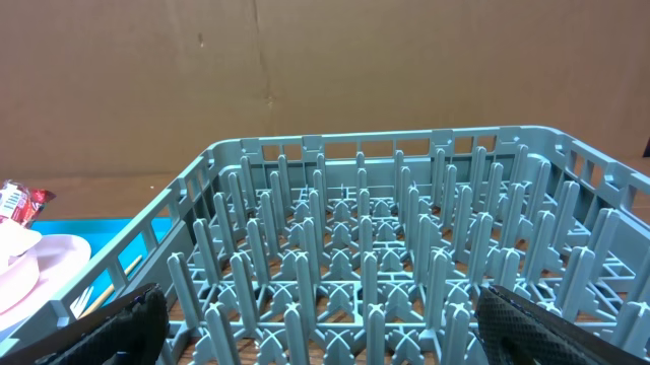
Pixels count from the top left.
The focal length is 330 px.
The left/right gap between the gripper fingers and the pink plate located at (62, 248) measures 0.32 m to the left.
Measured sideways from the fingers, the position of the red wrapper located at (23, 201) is 0.34 m to the left.
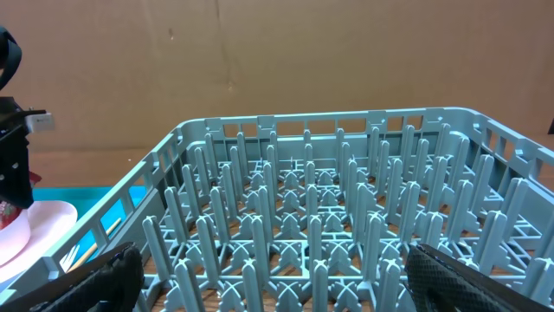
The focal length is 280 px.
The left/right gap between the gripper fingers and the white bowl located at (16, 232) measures 0.32 m to the left.
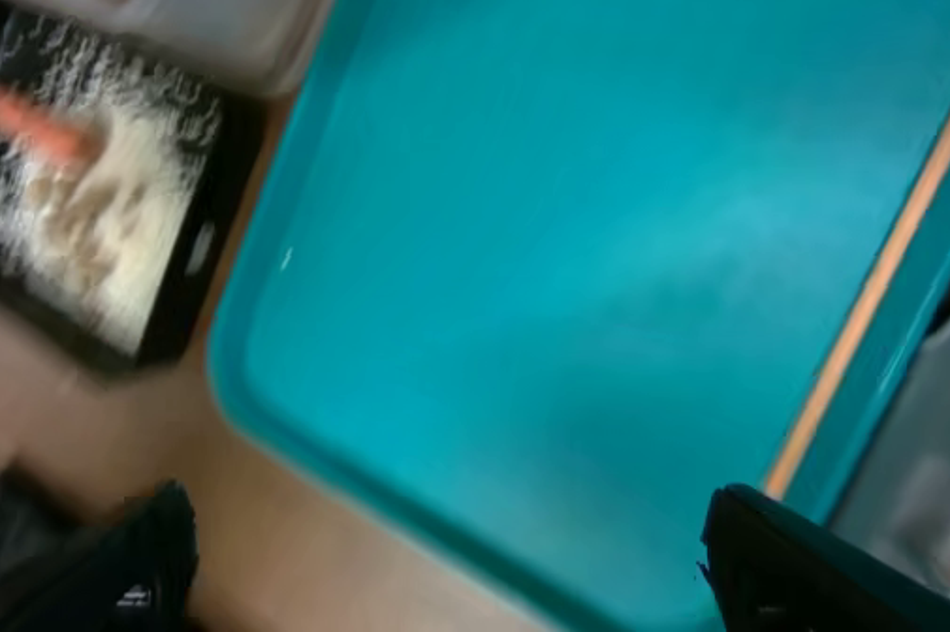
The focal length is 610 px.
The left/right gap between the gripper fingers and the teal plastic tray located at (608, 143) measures 0.07 m to the right.
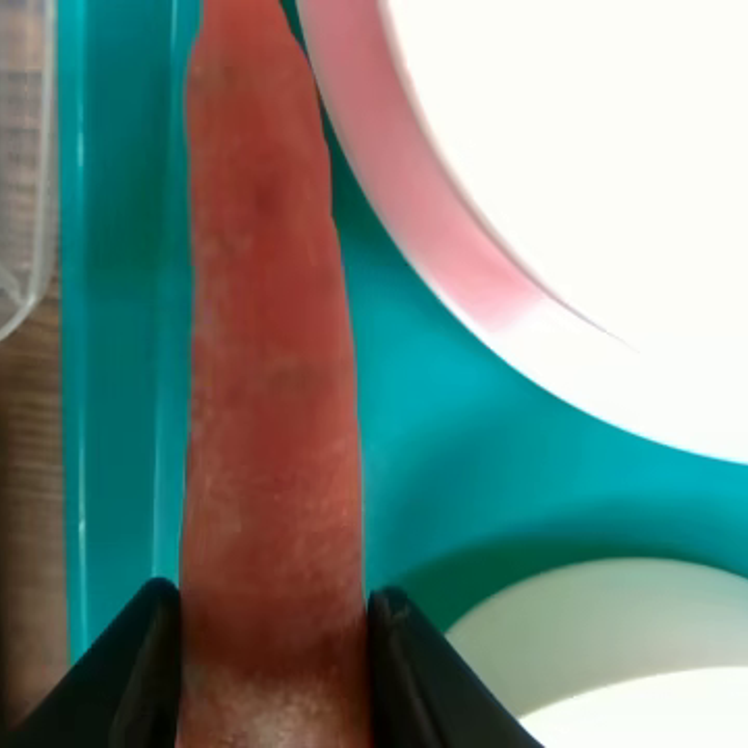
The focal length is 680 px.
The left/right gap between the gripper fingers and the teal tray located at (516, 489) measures 0.05 m to the right.
